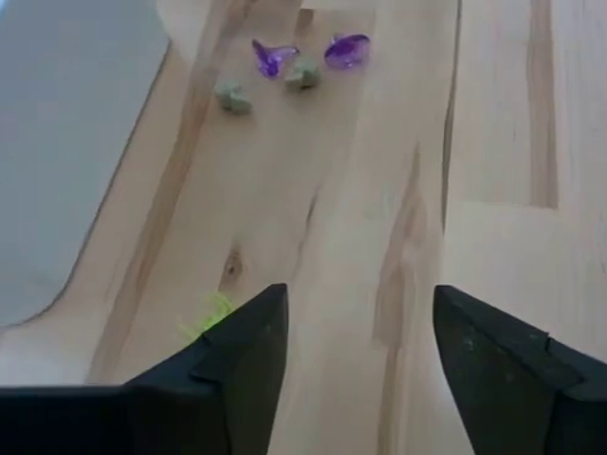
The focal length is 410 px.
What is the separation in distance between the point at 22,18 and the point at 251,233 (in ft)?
0.357

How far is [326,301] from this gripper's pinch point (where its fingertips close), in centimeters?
5.2

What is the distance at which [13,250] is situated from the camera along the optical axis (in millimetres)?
154

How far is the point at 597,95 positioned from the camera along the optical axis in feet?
0.573

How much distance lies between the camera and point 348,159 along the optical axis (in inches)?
7.26

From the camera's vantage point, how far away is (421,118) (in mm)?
187

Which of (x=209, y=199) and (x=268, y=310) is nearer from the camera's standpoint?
(x=268, y=310)

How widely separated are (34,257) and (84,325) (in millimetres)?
34

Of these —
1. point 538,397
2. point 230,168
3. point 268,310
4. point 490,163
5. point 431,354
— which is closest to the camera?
point 538,397

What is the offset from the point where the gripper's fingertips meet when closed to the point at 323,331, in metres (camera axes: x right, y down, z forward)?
(-0.008, 0.020, 0.047)

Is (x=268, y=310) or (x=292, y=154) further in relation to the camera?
(x=292, y=154)

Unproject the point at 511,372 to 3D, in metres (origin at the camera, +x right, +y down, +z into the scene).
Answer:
(0.036, 0.025, 0.068)

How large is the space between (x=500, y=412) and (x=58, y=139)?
177 millimetres

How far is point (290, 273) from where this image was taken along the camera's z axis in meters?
0.167

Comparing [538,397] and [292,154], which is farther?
[292,154]

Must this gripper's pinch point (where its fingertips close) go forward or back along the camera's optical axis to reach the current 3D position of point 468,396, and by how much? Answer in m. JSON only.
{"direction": "back", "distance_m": 0.026}

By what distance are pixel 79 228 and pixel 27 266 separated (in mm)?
29

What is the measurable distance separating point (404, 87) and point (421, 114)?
18 millimetres

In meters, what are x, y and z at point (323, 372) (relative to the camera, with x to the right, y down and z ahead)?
(0.007, 0.053, 0.149)

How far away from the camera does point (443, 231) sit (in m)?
0.163

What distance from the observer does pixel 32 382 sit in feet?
0.551

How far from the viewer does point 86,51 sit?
0.174m

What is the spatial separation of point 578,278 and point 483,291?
0.035 meters

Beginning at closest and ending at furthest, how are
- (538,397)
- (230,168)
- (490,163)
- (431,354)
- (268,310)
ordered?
(538,397) < (268,310) < (431,354) < (490,163) < (230,168)

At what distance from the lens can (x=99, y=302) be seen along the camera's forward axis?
0.178 metres

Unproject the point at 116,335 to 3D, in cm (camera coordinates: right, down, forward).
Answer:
(-7.6, 4.4, 17.0)

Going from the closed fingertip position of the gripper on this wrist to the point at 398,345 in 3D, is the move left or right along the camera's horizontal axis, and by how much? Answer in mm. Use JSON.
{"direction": "right", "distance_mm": 19}
